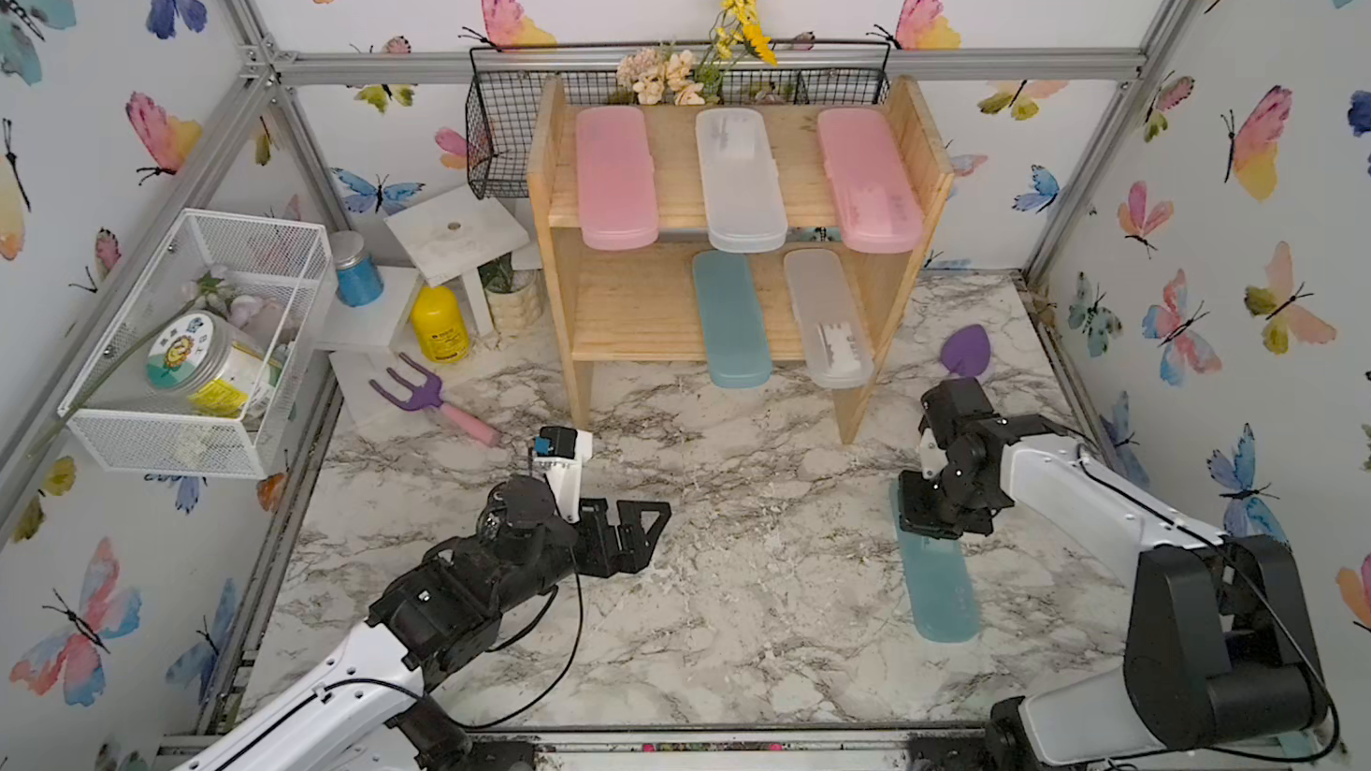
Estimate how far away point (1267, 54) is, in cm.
93.1
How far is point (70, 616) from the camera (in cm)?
67.2
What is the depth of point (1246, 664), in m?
0.451
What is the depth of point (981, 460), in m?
0.659
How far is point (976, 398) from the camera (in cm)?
74.1
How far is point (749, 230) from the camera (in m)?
0.657
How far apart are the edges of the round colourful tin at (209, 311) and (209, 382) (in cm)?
6.8
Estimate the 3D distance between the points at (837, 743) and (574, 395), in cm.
50.8
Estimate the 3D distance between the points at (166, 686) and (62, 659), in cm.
16.4
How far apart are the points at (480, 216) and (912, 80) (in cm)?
57.9
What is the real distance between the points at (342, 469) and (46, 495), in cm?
36.9
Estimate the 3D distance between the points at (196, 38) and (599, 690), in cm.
91.3
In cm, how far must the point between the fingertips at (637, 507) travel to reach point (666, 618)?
19.1
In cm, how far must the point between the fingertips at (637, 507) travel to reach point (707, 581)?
19.6
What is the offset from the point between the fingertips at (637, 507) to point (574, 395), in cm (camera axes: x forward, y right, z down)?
16.0, -8.9, -11.0
